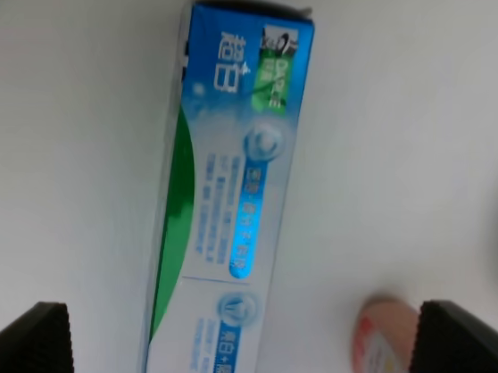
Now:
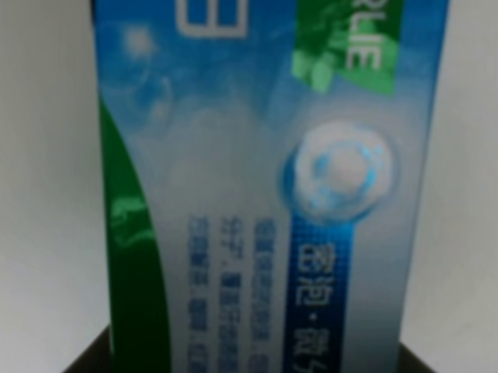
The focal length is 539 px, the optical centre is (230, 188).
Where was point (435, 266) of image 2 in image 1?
[285, 213]
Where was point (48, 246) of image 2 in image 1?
[77, 201]
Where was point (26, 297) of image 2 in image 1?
[62, 231]
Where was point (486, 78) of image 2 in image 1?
[303, 115]
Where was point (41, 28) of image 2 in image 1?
[84, 84]
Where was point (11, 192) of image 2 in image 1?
[59, 169]
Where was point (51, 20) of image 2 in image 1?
[90, 81]
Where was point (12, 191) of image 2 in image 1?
[60, 169]
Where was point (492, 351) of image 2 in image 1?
[319, 263]
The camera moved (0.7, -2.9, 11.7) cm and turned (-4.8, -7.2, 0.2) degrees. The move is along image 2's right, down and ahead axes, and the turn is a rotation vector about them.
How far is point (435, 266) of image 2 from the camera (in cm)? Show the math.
In image 1: (285, 213)
Lens distortion: small
Without the rotation = (285, 213) rotated by (4.8, 7.2, -0.2) degrees = (355, 167)
Disparity in y = 167 - 266 = -99 px
Pixels from centre = 167 - 188 = -21 px
Depth = (focal length * move down - pixels from centre * move ahead) / disparity = (539 * (-2.9) - (-21) * 11.7) / (-99) = (-1563.1 - (-245.7)) / (-99) = -1317.4 / (-99) = 13.3 cm
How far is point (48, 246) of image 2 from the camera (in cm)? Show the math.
In image 1: (77, 201)
Lens distortion: small
Without the rotation = (77, 201) rotated by (4.8, 7.2, -0.2) degrees = (148, 156)
Disparity in x = 148 - 48 = 100 px
Pixels from centre = 148 - 230 = -82 px
Depth = (focal length * move right - pixels from centre * move ahead) / disparity = (539 * 0.7 - (-82) * 11.7) / 100 = (377.3 - (-959.4)) / 100 = 1336.7 / 100 = 13.4 cm
